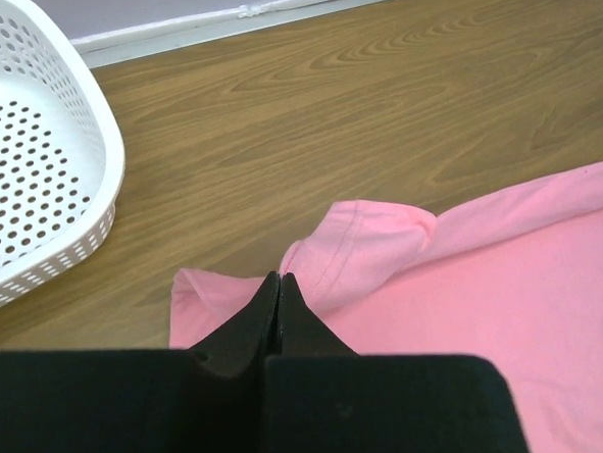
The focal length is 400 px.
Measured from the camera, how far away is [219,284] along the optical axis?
32.4 cm

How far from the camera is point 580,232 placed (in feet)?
1.351

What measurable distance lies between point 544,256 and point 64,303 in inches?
17.04

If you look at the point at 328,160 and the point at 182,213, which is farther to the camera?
the point at 328,160

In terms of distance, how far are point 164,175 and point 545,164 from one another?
0.400m

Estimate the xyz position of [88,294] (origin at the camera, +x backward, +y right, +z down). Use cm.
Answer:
(-30.8, -16.7, 5.3)

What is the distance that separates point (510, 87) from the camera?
47.5 cm

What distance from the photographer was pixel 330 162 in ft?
1.283

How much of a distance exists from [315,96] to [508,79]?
9.65 inches

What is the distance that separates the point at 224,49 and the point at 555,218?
387 millimetres

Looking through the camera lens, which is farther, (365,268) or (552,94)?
(552,94)

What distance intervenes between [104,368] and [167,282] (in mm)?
306

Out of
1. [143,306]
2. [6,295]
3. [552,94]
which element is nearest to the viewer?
[6,295]

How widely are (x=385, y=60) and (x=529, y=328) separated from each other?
31.7 cm

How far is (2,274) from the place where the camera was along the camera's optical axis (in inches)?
8.74

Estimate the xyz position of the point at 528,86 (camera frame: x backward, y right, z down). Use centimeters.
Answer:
(-48.1, 27.2, -16.9)

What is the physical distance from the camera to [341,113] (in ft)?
1.364

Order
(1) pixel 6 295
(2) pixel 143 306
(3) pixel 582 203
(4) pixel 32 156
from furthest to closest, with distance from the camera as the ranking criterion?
(3) pixel 582 203 → (4) pixel 32 156 → (2) pixel 143 306 → (1) pixel 6 295

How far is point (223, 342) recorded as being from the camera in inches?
3.26

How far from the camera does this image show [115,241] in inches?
12.86

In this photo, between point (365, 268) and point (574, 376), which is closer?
point (365, 268)

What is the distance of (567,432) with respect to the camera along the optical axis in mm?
332

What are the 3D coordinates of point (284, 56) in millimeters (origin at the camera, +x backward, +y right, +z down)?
(-432, -19, -183)
